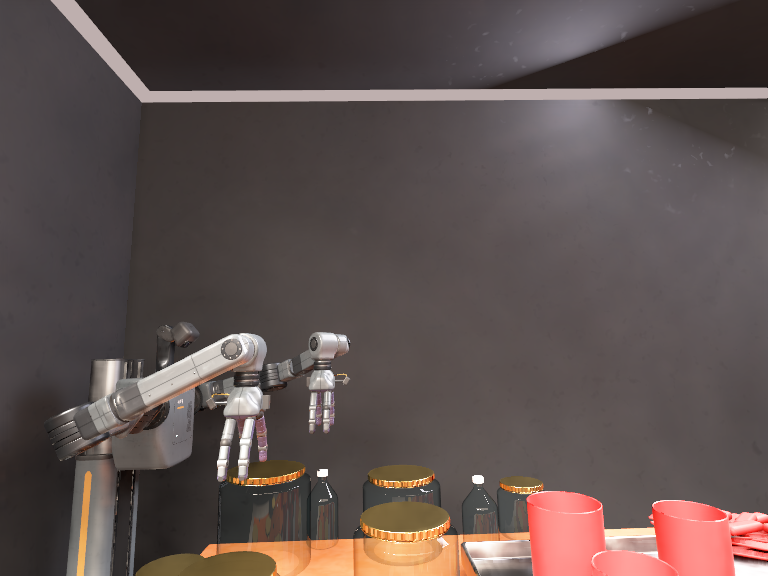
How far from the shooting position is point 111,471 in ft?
4.80

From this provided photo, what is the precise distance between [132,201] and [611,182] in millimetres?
2489

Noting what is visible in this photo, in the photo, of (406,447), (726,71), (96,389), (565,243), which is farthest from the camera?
(726,71)

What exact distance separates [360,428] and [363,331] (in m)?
0.46

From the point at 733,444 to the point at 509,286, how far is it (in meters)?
1.31

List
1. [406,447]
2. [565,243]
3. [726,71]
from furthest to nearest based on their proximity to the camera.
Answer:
[726,71] → [565,243] → [406,447]

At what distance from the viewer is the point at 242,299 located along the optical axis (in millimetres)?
2163

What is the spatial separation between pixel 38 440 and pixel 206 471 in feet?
2.28

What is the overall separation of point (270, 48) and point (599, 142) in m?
1.80

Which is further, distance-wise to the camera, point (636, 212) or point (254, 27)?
point (636, 212)

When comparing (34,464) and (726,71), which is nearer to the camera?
(34,464)

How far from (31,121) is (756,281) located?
10.835 feet

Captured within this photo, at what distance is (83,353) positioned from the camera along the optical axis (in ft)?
5.94

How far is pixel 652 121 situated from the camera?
7.819ft

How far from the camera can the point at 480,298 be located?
219.6cm

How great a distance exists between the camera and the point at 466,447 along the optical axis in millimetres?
2076

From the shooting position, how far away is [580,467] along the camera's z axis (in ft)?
6.81

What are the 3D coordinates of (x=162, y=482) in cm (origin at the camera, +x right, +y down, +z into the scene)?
(-102.3, 89.8, 201.4)

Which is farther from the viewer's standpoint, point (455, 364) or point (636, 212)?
point (636, 212)

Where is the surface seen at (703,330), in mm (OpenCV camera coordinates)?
(1612, 214, 2201)

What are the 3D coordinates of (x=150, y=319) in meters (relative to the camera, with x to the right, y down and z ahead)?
(-1.143, 0.154, 2.134)

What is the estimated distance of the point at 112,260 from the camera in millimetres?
2028

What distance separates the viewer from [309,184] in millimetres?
2270
